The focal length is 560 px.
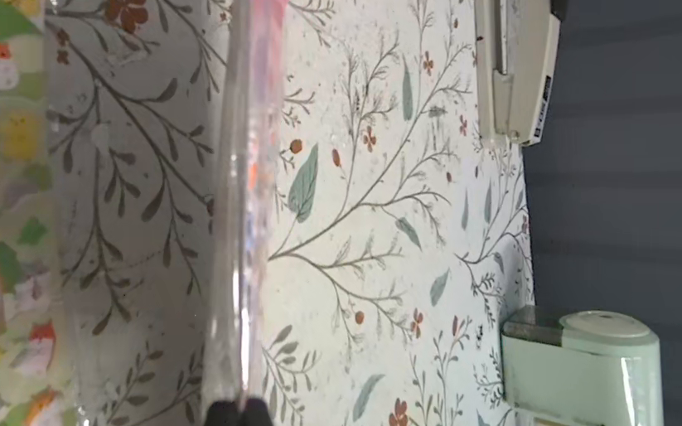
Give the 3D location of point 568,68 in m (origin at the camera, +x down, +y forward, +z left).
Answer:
(-0.121, 0.515, -0.190)

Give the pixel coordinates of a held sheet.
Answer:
(243, 176)

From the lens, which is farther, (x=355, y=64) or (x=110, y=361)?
(x=355, y=64)

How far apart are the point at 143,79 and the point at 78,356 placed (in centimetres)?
7.5

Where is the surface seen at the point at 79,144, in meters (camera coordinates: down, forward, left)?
(-0.017, 0.140, 0.070)

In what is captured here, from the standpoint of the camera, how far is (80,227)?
0.14 meters

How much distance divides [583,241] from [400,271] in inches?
11.14

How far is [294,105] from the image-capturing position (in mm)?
223

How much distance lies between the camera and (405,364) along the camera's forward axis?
315 millimetres

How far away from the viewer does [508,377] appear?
17.44 inches

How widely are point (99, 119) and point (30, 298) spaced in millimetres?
47

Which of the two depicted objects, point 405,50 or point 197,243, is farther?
point 405,50

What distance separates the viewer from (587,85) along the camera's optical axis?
20.09 inches

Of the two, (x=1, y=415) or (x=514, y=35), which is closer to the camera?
(x=1, y=415)

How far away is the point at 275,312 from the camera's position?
0.713 ft

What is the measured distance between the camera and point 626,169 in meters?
0.51

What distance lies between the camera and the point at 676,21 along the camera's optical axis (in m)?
0.47

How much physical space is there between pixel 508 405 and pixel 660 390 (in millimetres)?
92
